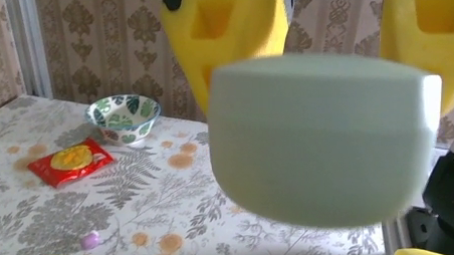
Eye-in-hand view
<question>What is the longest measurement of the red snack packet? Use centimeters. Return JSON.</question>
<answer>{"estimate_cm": 10.3}</answer>
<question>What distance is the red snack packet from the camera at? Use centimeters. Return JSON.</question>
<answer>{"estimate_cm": 59.1}</answer>
